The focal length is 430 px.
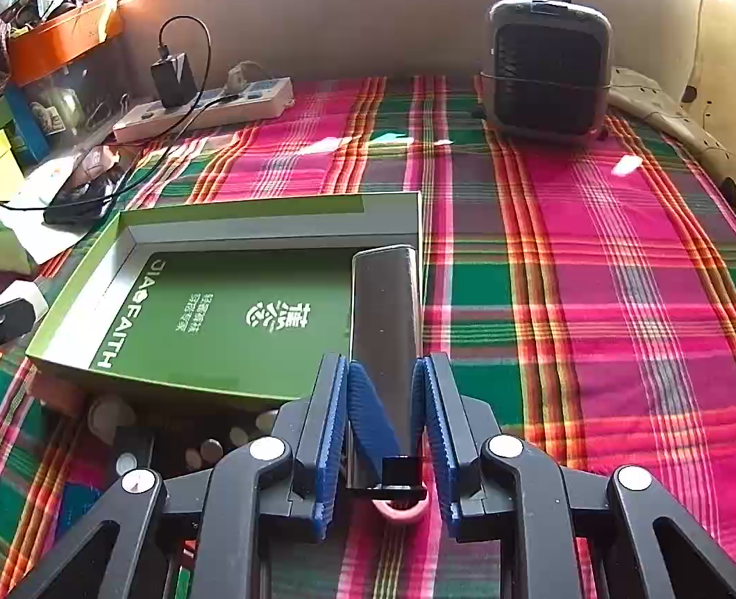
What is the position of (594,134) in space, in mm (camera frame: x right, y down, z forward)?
(208, -147, 331)

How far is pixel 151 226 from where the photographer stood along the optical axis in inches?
12.11

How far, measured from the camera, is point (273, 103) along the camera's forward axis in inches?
17.69

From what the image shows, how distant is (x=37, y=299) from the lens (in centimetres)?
18.5

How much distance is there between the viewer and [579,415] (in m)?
0.189

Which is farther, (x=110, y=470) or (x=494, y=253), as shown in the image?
(x=494, y=253)

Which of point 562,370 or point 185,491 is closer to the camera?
point 185,491

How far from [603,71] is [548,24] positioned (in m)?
0.062

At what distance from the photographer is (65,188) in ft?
1.206

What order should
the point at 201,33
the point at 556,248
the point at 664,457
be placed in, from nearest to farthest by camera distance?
1. the point at 664,457
2. the point at 556,248
3. the point at 201,33

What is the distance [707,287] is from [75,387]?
41.2cm

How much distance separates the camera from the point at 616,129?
0.374 m

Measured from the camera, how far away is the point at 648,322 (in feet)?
0.709

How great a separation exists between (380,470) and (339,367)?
0.029 meters

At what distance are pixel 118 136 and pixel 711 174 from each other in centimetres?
74.5

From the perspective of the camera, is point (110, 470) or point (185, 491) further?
point (110, 470)

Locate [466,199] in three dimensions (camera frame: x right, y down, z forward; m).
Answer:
(0.076, -0.076, 0.315)

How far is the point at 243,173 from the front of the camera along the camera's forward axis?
37.5 centimetres

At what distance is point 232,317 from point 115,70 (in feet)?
2.076

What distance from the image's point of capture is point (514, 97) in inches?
13.19

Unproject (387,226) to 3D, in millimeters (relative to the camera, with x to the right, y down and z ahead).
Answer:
(13, -49, 284)

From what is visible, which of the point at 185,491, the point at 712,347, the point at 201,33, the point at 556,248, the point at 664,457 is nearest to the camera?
the point at 185,491

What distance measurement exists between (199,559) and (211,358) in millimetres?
198
